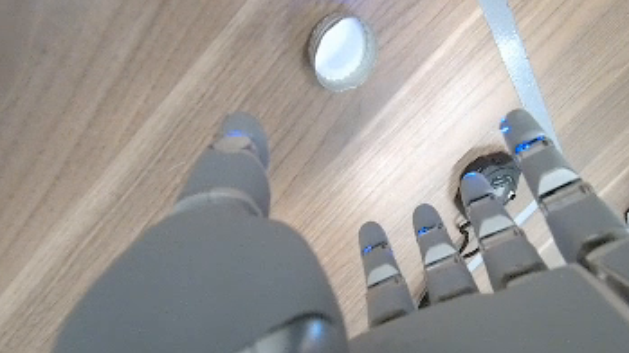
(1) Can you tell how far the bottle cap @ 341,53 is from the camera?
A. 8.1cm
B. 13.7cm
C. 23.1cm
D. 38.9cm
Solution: C.
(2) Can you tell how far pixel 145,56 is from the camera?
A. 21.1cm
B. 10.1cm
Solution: A.
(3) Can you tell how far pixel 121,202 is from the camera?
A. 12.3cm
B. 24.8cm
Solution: B.
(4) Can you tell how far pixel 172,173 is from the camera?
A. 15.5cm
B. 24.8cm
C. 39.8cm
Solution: B.
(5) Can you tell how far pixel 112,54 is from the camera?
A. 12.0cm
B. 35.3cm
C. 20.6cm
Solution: C.
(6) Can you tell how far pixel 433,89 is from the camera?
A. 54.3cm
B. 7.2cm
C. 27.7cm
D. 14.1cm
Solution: C.
